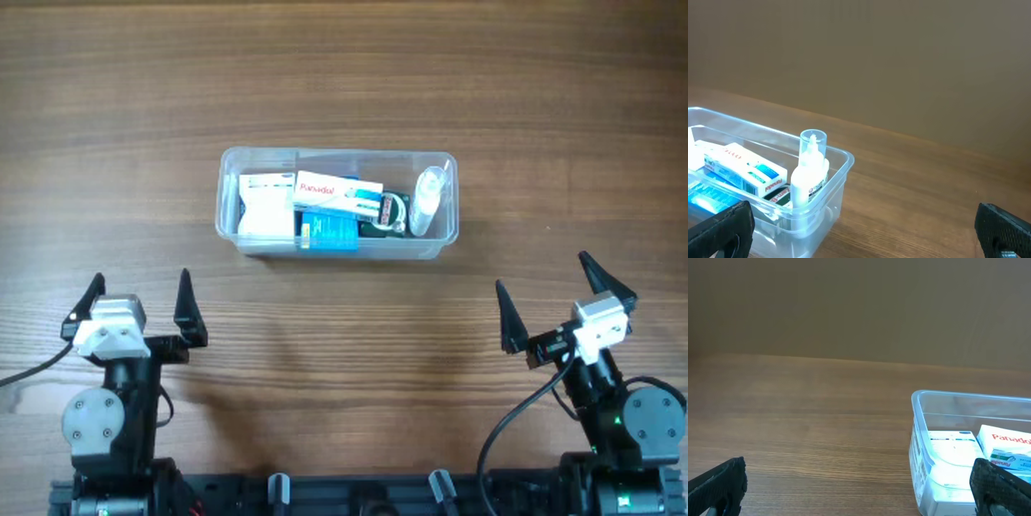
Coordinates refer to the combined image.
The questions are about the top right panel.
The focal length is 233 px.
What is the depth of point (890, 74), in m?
0.585
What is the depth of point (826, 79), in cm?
64.5
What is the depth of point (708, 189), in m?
0.309
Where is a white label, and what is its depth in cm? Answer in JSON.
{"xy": [810, 172], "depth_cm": 27.1}
